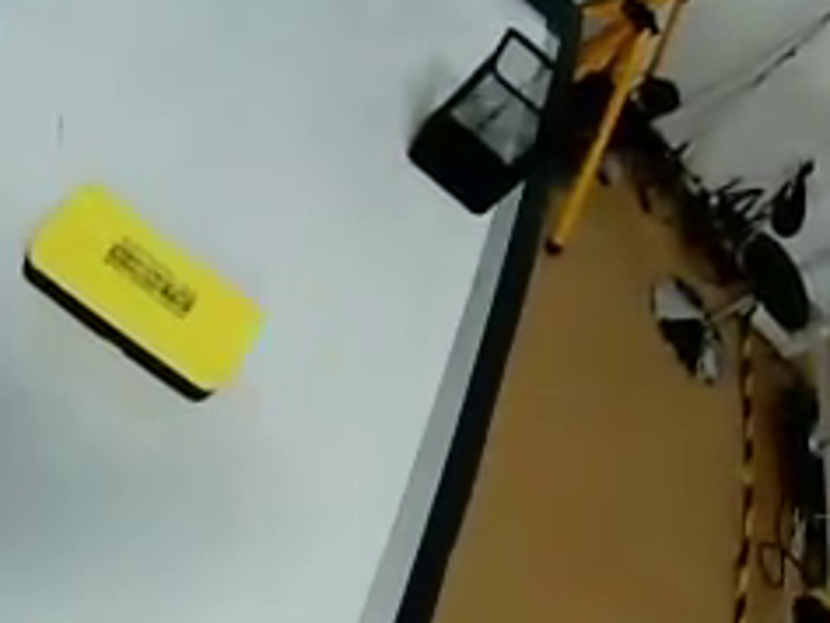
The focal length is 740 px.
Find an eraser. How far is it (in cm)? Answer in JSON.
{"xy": [141, 295], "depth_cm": 31.5}
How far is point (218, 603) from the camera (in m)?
0.292
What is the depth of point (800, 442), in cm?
234.8
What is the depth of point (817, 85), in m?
2.394
